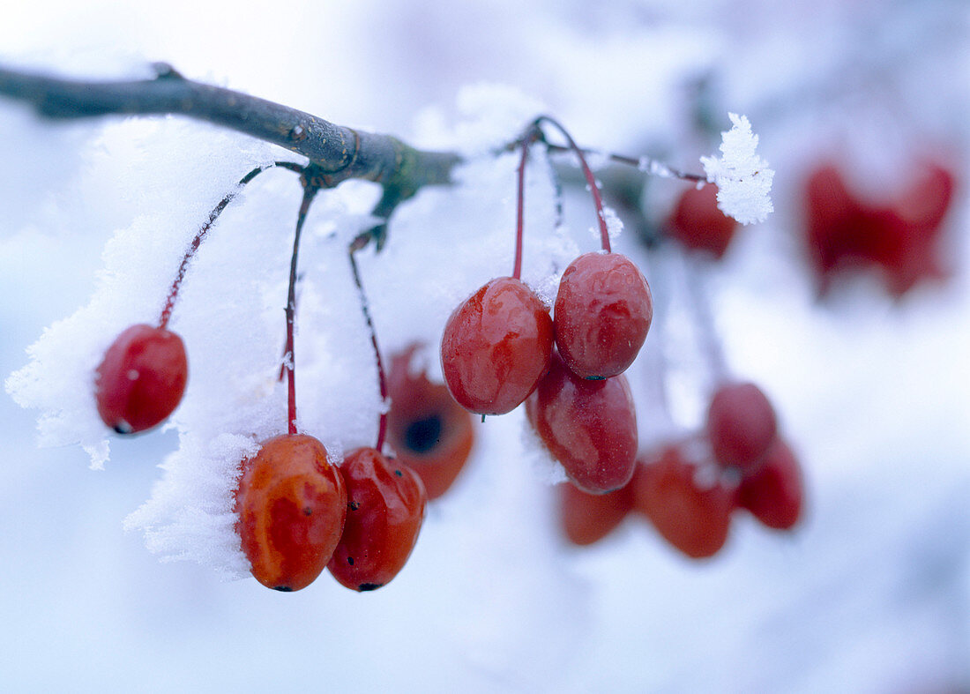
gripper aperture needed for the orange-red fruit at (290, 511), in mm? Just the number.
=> 9
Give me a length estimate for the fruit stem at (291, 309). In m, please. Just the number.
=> 0.02
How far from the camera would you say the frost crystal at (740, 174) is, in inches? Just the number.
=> 3
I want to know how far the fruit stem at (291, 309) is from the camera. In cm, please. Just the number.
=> 7
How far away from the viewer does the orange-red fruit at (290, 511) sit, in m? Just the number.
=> 0.06
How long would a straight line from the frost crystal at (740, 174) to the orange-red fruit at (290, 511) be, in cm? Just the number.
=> 5
